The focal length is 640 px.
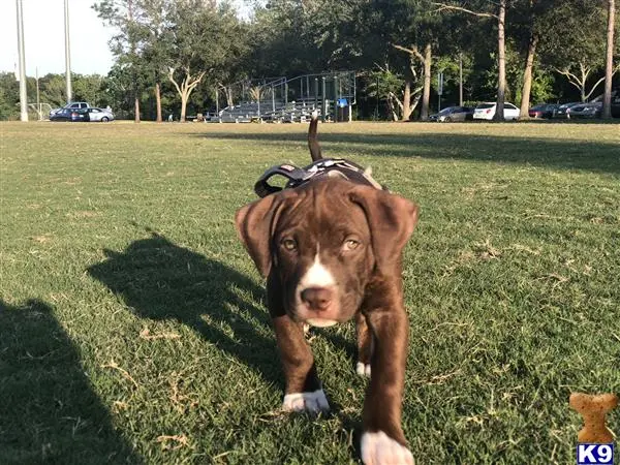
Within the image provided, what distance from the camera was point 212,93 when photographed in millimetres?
71750

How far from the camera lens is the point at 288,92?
55.2 m

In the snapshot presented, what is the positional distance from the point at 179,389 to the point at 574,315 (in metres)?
2.44

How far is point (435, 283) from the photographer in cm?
485

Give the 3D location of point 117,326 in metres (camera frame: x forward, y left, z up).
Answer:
(4.27, 1.29, -0.62)

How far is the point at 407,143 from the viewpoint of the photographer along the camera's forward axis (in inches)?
762

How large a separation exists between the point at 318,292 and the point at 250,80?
61.9 metres

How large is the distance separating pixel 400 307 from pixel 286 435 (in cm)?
76

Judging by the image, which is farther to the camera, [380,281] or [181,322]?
[181,322]

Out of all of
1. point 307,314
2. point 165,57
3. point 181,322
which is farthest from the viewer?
point 165,57

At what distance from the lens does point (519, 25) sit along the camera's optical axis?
4397 centimetres

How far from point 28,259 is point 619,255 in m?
5.26

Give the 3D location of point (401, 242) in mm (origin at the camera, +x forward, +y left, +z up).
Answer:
(2740, -392, -42)

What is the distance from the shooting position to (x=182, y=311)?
453cm

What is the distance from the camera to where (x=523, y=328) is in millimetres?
3828

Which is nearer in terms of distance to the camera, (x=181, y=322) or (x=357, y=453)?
(x=357, y=453)

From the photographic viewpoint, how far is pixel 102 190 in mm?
10805

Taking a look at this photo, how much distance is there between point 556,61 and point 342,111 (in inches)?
695

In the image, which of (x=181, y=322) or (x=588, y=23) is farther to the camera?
(x=588, y=23)

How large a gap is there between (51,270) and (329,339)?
9.69ft

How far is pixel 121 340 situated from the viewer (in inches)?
158

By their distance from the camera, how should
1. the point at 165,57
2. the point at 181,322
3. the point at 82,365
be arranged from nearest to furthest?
1. the point at 82,365
2. the point at 181,322
3. the point at 165,57

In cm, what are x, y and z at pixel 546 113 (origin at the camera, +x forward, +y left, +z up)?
(5428, -2005, 1013)
